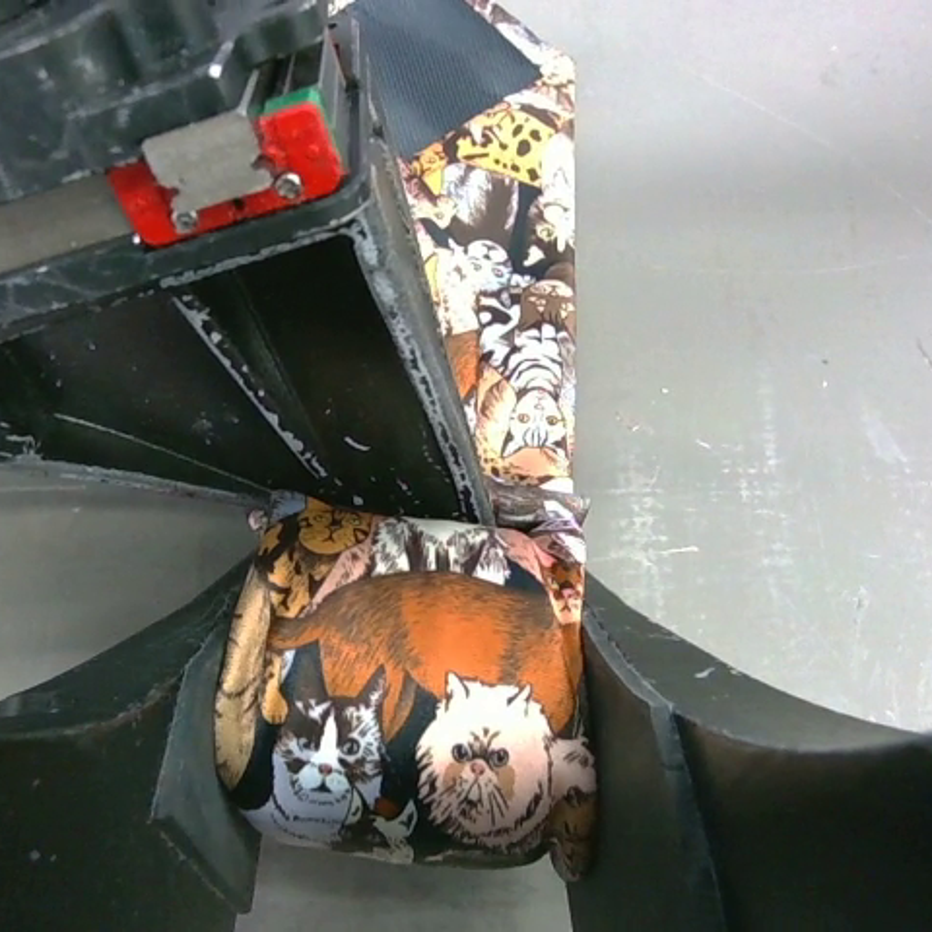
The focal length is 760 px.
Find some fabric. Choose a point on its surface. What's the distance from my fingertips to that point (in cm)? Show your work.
Where the fingertips would meet: pixel (409, 565), depth ≈ 14.9 cm
Fabric: pixel (400, 707), depth ≈ 9.9 cm
Ahead = object depth - fingertip depth = 9.9 - 14.9 = -5.0 cm
Right of the fingertips ≈ -0.1 cm
Down from the fingertips ≈ 1.2 cm
Distance = √(ahead² + right² + down²) = √((-5.0)² + (-0.1)² + 1.2²) = 5.1 cm
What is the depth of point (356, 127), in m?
0.07
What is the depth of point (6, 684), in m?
0.14
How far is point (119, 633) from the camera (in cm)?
14.7
